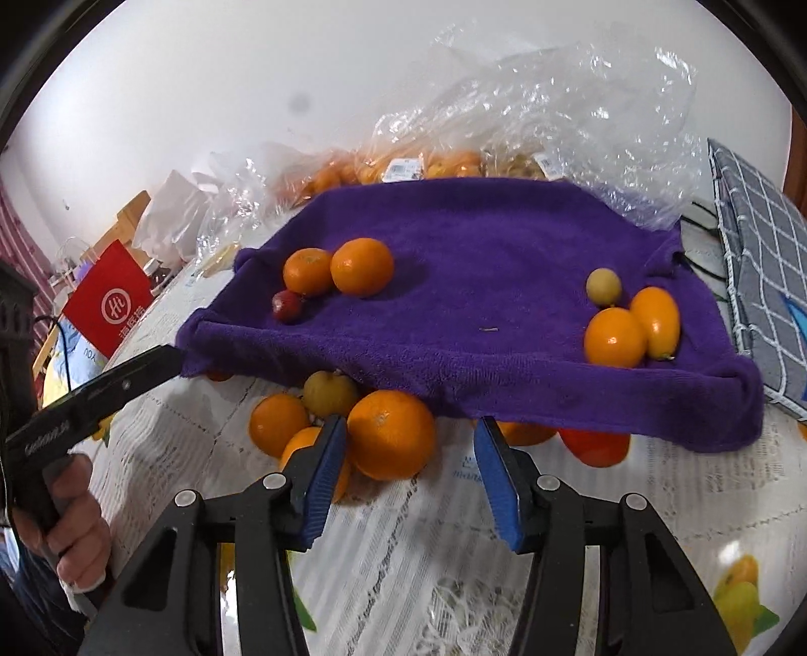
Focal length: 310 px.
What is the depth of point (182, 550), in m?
0.043
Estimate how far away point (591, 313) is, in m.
0.159
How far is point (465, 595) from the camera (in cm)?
9.0
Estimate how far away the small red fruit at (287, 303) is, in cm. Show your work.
Physical span ≈ 2.2 cm
Edge pixels: (279, 321), (293, 292)
Span in pixels = √((293 - 279)² + (321 - 292)²) = 32 px
Distance from the camera = focal length · physical span / span in pixels = 310 · 2.2 / 32 = 21.3 cm
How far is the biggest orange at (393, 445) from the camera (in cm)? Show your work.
Physical span ≈ 3.8 cm
Edge pixels: (387, 390), (397, 480)
Span in pixels = √((397 - 387)² + (480 - 390)²) = 91 px
Distance from the camera = focal length · physical span / span in pixels = 310 · 3.8 / 91 = 12.9 cm
